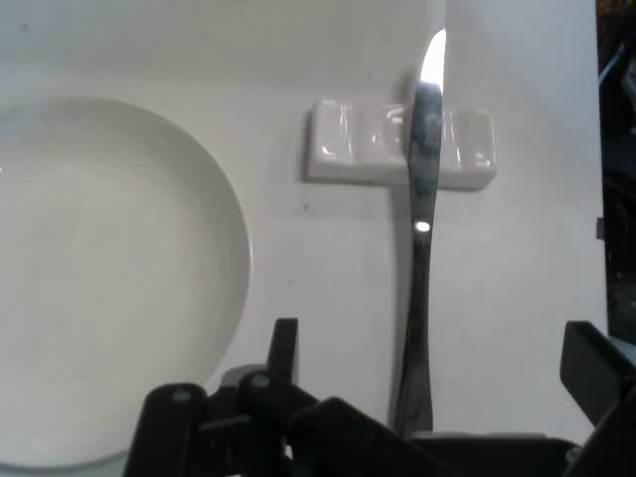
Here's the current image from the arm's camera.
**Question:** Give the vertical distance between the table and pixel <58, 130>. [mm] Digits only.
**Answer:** 17

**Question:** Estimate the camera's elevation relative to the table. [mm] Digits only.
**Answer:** 328

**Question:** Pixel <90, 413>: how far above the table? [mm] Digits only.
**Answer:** 18

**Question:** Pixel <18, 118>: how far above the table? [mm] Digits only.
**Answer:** 24

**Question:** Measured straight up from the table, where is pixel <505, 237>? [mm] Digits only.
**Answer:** 0

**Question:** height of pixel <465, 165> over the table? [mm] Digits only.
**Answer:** 21

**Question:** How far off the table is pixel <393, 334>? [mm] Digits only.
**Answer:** 0

